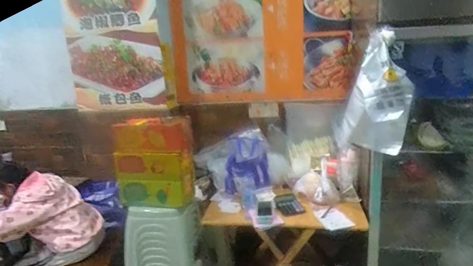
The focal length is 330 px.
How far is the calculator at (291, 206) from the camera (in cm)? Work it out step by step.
Edges: (273, 198), (305, 211)
Real size ≈ 16.5 cm
Size in the image = √((305 - 273)² + (211 - 198)²) = 35 px
Depth = focal length · real size / size in the image = 330 · 16.5 / 35 = 155.6 cm
